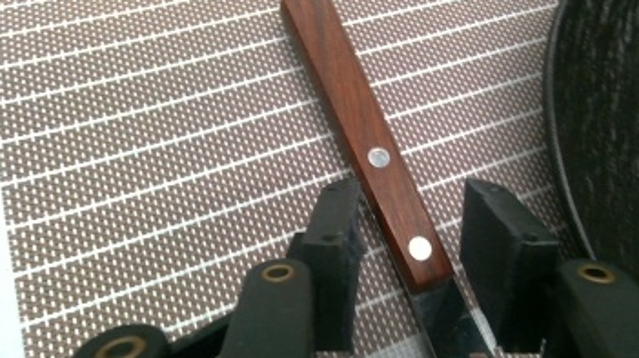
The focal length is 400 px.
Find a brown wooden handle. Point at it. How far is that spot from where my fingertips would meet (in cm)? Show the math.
Where the fingertips would meet: pixel (406, 212), depth ≈ 11.2 cm
Brown wooden handle: pixel (314, 24), depth ≈ 12.0 cm
Ahead = object depth − fingertip depth = 12.0 − 11.2 = 0.8 cm
Right of the fingertips ≈ -2.7 cm
Down from the fingertips ≈ -5.7 cm
Distance = √(ahead² + right² + down²) = √(0.8² + (-2.7)² + (-5.7)²) = 6.4 cm
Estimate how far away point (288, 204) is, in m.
0.112
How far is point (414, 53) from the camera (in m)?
0.133
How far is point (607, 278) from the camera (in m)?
0.067
